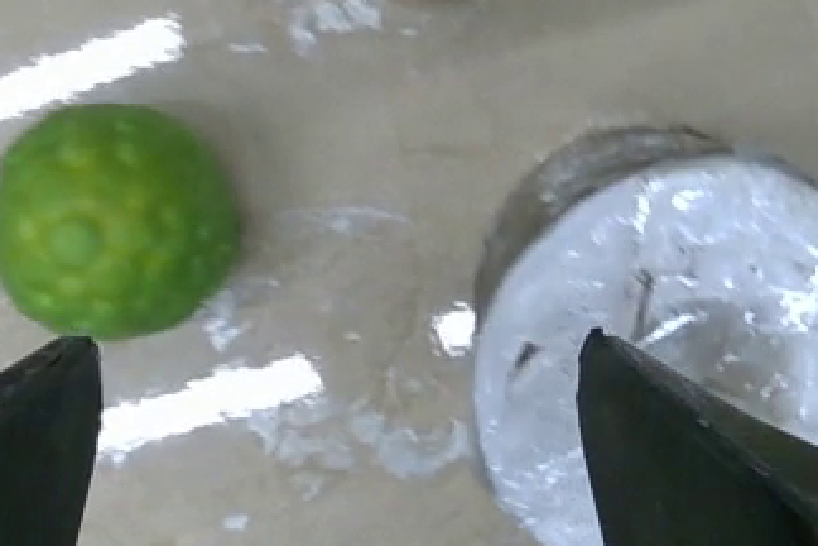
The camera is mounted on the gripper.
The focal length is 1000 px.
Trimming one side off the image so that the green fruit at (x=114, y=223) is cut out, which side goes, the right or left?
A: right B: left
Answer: B
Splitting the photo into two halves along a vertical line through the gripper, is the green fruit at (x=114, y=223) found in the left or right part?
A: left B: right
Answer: A
